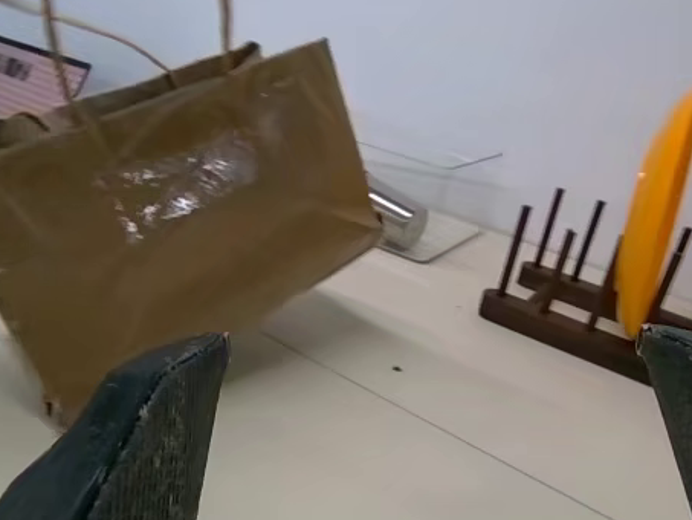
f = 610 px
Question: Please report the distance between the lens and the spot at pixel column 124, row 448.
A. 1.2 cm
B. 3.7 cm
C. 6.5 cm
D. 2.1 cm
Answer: C. 6.5 cm

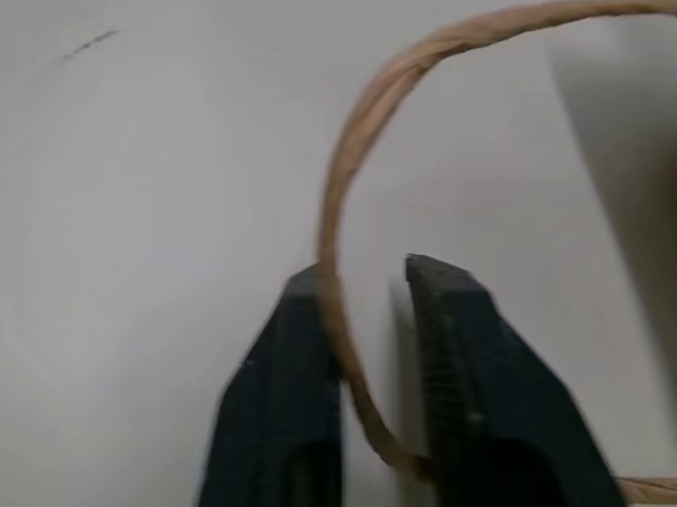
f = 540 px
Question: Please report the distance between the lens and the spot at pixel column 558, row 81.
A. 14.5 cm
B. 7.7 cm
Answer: A. 14.5 cm

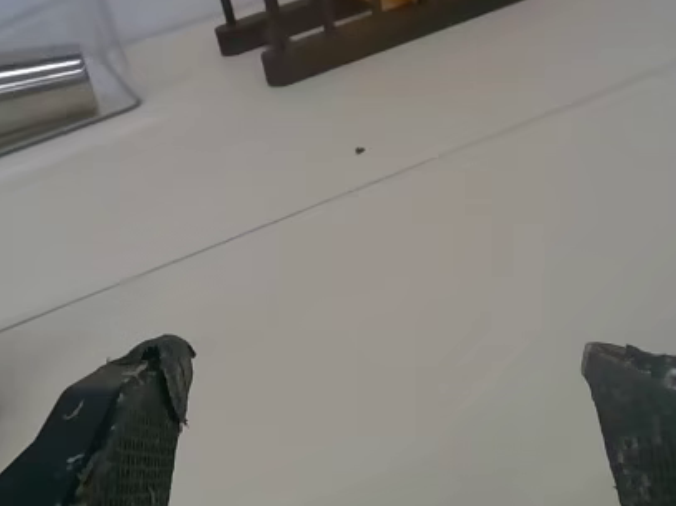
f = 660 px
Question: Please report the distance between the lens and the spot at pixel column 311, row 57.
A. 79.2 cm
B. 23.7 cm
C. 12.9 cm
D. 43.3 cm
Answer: D. 43.3 cm

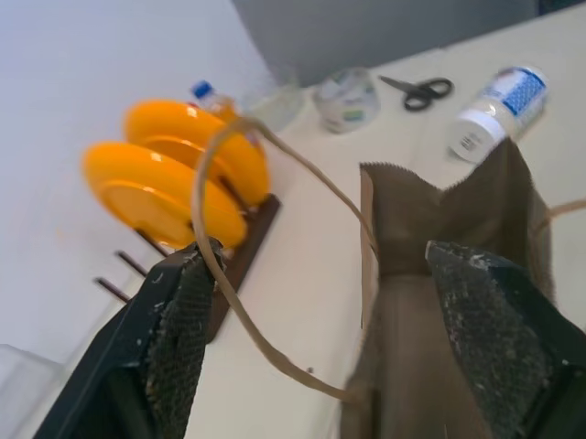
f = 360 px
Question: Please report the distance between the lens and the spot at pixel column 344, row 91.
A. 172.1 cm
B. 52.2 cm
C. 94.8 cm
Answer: B. 52.2 cm

